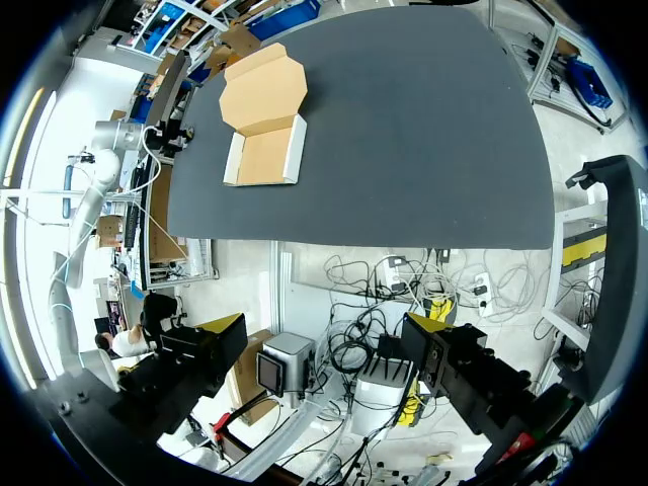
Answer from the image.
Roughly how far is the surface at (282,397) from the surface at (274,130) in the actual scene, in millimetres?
1295 millimetres
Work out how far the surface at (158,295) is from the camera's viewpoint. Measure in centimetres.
182.3 centimetres
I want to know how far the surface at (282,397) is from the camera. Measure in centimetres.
99.3 centimetres
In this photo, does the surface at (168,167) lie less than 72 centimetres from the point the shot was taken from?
Nope
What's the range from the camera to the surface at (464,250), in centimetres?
87.9 centimetres
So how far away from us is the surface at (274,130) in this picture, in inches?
17.7 inches
